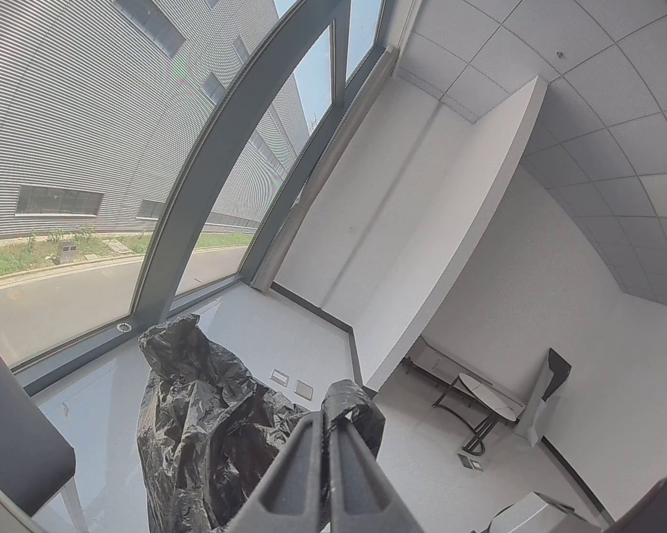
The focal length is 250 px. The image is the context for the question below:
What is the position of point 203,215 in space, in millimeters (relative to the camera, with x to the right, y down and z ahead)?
(-545, -224, 965)

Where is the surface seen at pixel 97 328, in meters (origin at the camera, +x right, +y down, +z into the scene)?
(-1.008, 0.243, 0.769)

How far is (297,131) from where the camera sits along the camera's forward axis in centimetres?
192.2

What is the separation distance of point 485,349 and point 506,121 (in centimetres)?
254.8

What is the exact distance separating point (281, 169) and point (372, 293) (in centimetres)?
166.6

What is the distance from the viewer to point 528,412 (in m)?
2.630

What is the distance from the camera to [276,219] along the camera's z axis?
242.9 centimetres

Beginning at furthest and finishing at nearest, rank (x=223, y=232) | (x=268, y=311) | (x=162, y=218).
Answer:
1. (x=268, y=311)
2. (x=223, y=232)
3. (x=162, y=218)

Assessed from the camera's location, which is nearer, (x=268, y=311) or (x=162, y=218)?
(x=162, y=218)

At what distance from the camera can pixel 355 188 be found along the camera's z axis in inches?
105.59

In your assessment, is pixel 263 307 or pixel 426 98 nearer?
pixel 263 307

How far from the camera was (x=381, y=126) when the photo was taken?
2.599 metres

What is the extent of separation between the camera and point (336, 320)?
9.410ft

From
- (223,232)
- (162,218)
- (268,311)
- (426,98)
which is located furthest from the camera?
(426,98)

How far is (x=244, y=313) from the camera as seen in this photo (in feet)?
6.154

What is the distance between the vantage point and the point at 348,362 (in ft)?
7.042

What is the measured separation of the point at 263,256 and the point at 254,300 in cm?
48.9

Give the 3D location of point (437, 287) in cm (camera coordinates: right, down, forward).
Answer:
(69.9, 13.5, 159.7)

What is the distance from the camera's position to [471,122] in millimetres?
2613

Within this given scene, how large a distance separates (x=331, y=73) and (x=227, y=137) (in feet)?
4.622

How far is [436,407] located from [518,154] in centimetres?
235.7

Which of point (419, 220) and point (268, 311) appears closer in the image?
point (268, 311)

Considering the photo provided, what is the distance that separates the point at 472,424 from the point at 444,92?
3.737 m
